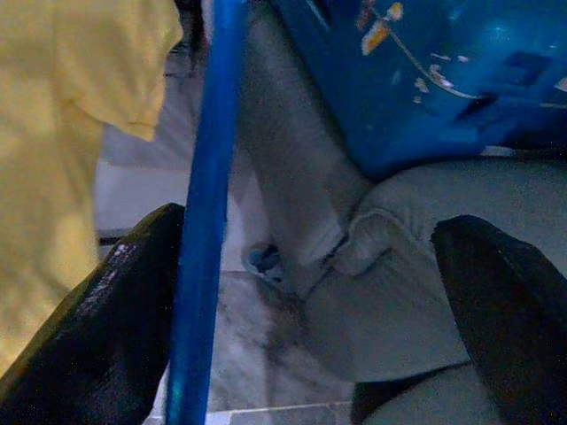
- Give me the range from the camera to point (426, 152). [cm]
= 40.1
- How far away from the viewer does point (544, 306) sit in cm?
= 6.1
- Depth of point (392, 56) from the viewer in cm?
= 39.1
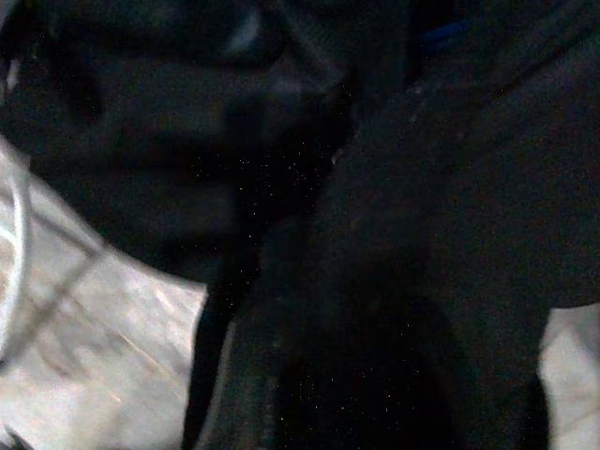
- Give me the range from the camera to point (33, 421). [cm]
= 67.4
- How far away from the viewer does point (99, 299) sit in cm?
= 79.8
- Depth of point (35, 407) from the viewer in cm?
= 68.5
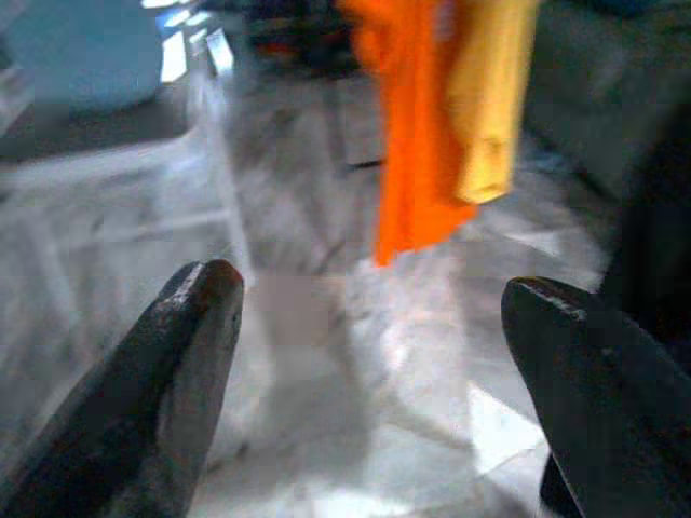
- Give me the range from the camera to point (631, 372). [cm]
= 6.4
- How far away from the viewer does point (289, 356) sit in cm?
= 88.6
- Depth of point (405, 441) from the viewer in cm?
= 77.2
